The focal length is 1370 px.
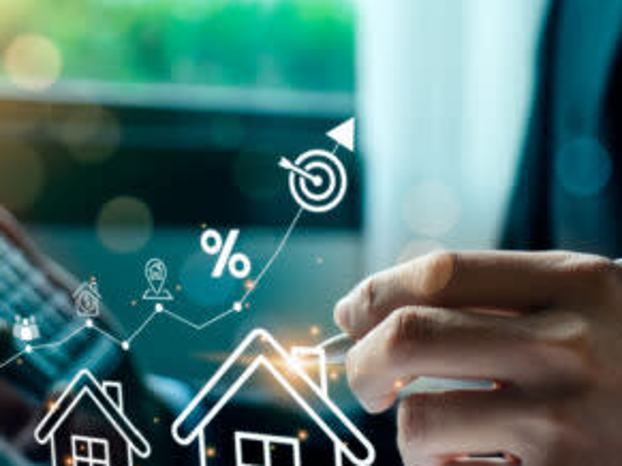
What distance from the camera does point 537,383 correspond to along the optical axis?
0.52 metres

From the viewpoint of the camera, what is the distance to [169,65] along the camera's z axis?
1.83 meters

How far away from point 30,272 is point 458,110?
1.16m

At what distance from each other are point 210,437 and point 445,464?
0.11m

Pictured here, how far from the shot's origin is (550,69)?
144 cm

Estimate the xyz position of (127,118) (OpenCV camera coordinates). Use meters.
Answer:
(-0.23, -0.14, 1.70)

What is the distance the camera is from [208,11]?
1.85m

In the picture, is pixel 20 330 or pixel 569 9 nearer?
pixel 20 330

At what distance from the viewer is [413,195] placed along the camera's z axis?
180cm

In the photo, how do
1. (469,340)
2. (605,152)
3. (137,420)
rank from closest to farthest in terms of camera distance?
(469,340) < (137,420) < (605,152)

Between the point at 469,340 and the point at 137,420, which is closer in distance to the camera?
the point at 469,340

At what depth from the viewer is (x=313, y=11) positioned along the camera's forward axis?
1.90 meters

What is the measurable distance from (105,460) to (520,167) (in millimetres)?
838

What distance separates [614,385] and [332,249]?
0.12m

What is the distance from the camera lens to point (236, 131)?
5.74ft

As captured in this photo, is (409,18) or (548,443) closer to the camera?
(548,443)

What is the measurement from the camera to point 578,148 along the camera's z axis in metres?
1.33

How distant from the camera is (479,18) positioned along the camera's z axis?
191cm

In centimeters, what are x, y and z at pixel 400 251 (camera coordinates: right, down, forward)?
(11, 2, 176)

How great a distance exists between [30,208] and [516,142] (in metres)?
0.68

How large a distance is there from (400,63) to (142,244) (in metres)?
1.20

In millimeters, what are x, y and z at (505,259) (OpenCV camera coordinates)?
(72, 10, 516)

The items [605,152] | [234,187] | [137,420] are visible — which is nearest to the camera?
[137,420]
